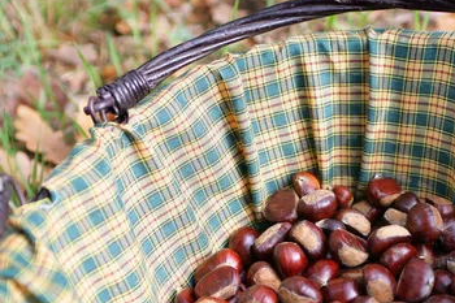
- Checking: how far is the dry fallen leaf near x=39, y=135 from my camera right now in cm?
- 76.9 cm.
